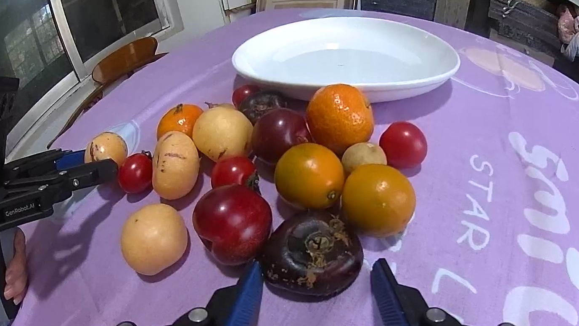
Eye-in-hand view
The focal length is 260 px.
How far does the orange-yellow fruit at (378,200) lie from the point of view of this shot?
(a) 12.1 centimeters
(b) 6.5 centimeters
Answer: (a)
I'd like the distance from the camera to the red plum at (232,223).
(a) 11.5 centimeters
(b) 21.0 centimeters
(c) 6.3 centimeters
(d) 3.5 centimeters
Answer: (a)
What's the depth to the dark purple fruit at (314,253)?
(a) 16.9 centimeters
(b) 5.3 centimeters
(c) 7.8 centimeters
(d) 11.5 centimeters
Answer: (d)
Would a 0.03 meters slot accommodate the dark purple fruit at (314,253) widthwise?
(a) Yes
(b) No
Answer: (b)
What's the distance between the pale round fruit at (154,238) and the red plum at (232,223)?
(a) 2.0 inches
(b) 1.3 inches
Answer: (a)
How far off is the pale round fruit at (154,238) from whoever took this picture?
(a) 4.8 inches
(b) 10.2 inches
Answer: (a)
